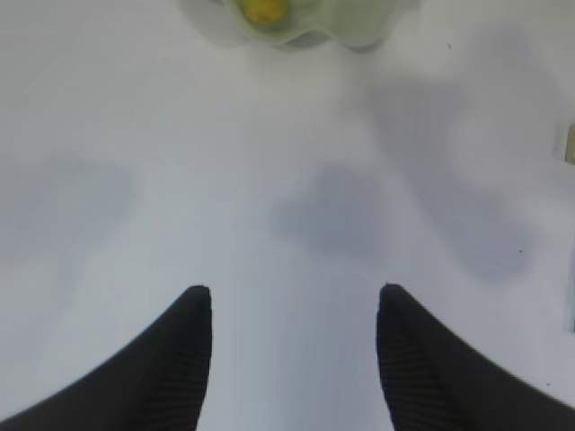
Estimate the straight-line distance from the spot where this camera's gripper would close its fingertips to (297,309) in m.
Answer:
0.202

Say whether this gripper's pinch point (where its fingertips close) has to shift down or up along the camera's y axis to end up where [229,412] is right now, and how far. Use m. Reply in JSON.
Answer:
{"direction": "down", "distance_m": 0.109}

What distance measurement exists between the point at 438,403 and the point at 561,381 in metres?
0.333

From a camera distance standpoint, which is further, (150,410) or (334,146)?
(334,146)

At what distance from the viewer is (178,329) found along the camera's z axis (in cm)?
9.2

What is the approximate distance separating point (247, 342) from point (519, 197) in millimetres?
246

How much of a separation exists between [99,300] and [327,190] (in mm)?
178

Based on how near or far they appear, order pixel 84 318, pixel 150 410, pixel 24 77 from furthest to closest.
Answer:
pixel 24 77 → pixel 84 318 → pixel 150 410

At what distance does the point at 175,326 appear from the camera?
9.4 cm

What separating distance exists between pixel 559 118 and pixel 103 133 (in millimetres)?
373

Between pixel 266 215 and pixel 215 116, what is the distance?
8.5 cm

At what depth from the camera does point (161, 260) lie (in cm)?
30.8

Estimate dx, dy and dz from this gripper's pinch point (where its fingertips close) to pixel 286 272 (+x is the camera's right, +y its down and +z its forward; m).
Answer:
(-0.004, 0.021, 0.200)

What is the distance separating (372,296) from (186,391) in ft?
0.816

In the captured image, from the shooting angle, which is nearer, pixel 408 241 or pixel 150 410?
pixel 150 410

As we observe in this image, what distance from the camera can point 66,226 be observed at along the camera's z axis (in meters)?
0.303

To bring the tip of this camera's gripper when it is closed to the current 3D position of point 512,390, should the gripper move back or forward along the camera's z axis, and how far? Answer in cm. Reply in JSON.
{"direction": "back", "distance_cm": 4.9}

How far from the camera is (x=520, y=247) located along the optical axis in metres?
0.355

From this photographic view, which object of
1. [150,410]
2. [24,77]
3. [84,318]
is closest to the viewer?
[150,410]

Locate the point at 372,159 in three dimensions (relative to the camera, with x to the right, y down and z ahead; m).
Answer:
(0.067, -0.032, 0.349)

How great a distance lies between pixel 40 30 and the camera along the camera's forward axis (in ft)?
1.073

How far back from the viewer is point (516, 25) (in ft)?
1.304

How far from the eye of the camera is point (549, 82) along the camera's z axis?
39.1 centimetres

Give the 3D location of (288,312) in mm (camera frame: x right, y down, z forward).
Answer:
(0, 80, 315)

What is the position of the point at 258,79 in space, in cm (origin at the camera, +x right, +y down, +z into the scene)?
(-2.4, -9.5, 34.7)

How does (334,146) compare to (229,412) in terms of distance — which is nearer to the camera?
(229,412)

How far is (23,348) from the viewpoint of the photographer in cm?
28.3
